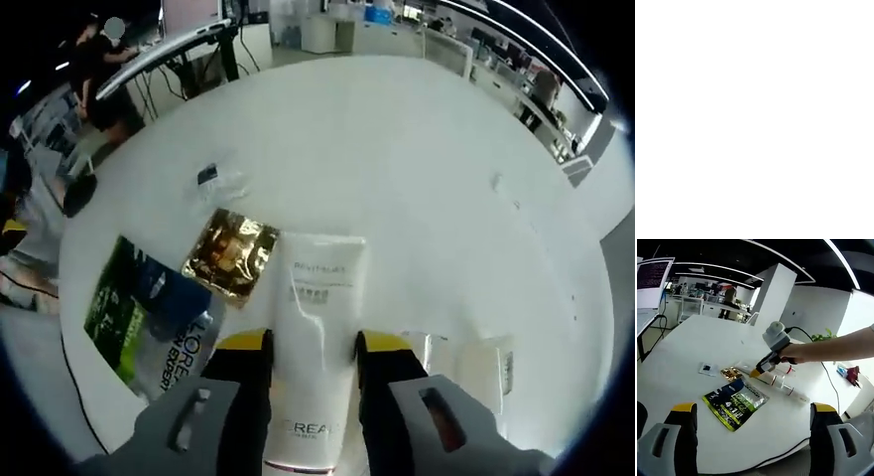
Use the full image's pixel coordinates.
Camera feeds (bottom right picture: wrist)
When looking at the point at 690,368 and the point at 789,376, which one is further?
the point at 789,376

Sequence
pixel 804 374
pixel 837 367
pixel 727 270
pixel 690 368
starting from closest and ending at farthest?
pixel 690 368, pixel 804 374, pixel 837 367, pixel 727 270

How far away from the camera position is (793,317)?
329.1 cm

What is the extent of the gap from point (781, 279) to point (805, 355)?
10.270 ft

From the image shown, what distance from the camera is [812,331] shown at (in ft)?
8.717

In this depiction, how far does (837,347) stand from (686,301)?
7.060 ft

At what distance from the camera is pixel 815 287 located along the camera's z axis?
242.5 centimetres

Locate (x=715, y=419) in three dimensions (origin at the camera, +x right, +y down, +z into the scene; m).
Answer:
(-0.088, 0.139, 0.191)

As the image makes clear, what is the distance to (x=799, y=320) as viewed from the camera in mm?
3058

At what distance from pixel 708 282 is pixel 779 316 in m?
4.335

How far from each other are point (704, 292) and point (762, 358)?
5.380m

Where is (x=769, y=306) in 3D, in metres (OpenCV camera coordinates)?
(0.408, -1.470, 2.743)

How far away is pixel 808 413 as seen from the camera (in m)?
0.292

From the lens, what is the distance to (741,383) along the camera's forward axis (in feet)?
1.067

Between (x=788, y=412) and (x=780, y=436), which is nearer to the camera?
(x=780, y=436)

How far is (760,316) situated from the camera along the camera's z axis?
2853mm

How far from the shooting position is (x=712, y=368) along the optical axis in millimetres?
339
